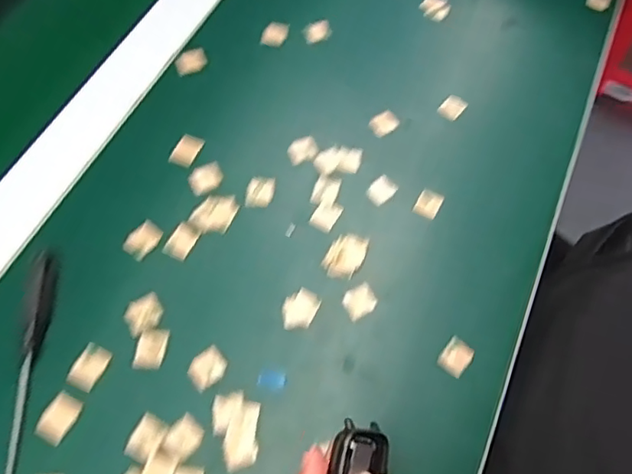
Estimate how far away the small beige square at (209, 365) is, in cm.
32.7
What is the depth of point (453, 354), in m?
0.34
